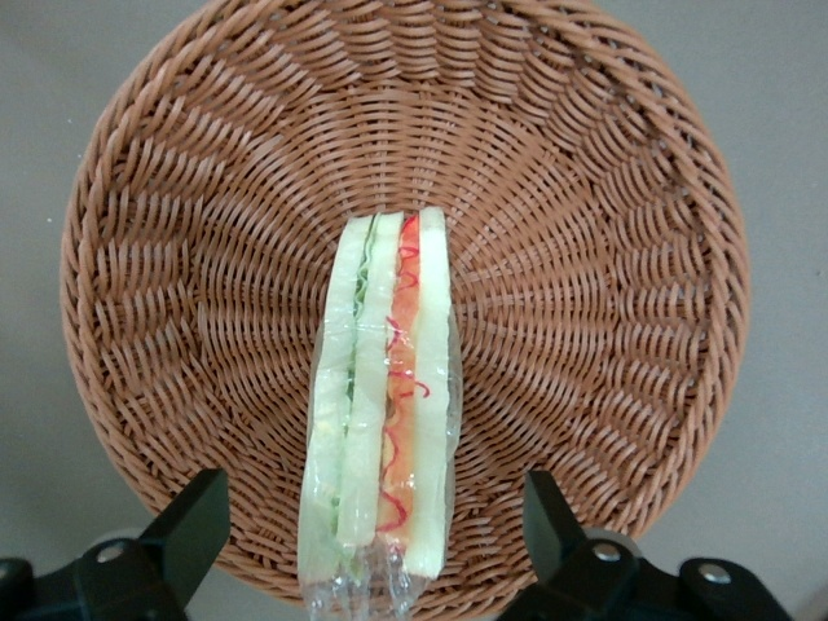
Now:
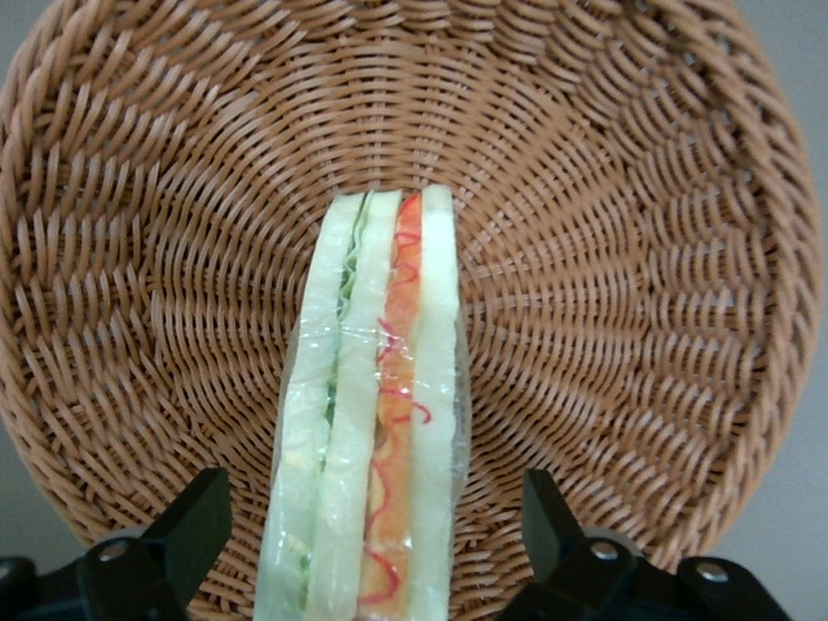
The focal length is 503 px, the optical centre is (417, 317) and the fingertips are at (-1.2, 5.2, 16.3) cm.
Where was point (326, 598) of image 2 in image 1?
[352, 523]
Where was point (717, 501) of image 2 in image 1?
[674, 461]
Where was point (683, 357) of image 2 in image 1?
[647, 343]
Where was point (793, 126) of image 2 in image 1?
[716, 151]
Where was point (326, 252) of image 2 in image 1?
[343, 265]
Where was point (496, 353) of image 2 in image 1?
[487, 345]
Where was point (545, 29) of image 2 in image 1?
[516, 76]
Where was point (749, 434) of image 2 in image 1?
[697, 404]
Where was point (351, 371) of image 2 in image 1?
[366, 359]
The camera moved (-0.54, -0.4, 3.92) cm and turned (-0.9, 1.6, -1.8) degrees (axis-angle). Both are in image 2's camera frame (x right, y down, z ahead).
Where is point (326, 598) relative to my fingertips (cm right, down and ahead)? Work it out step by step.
Same point in image 1: (352, 523)
Lens distortion: small
With the camera's turn undone = (352, 523) rotated by (0.9, -1.6, 1.8) degrees = (332, 512)
Shift in y = 512 - 598 = -86 px
Pixels from centre = 512 - 317 = 195 px
Depth = (focal length * move down - pixels from centre * move ahead) / shift = (503 * (-0.4) - 195 * 3.92) / (-86) = (-201.2 - 764.4) / (-86) = -965.6 / (-86) = 11.2 cm
Right of the camera = (x - centre x) * depth / focal length = (326 - 417) * 11.2 / 503 = -2.0 cm
Down from the camera = (y - centre y) * depth / focal length = (598 - 317) * 11.2 / 503 = 6.3 cm
Offset = (right, down, depth) - fingertips = (-2.0, 6.3, 11.2) - (-1.2, 5.2, 16.3) = (-0.8, 1.1, -5.1) cm
Between the fingers? no
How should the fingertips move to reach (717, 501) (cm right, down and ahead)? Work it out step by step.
Same point in image 1: (674, 461)
Lens distortion: small
With the camera's turn undone = (674, 461) rotated by (0.9, -1.6, 1.8) degrees = (651, 458)
Shift in x = 651 - 717 = -66 px
Pixels from centre = 651 - 417 = 234 px
Depth = (focal length * move right - pixels from centre * move ahead) / shift = (503 * (-0.54) - 234 * 3.92) / (-66) = (-271.62 - 917.28) / (-66) = -1188.9 / (-66) = 18.0 cm
Right of the camera = (x - centre x) * depth / focal length = (717 - 417) * 18.0 / 503 = 10.7 cm
Down from the camera = (y - centre y) * depth / focal length = (501 - 317) * 18.0 / 503 = 6.6 cm
Offset = (right, down, depth) - fingertips = (10.7, 6.6, 18.0) - (-1.2, 5.2, 16.3) = (11.9, 1.4, 1.7) cm
Between the fingers? no
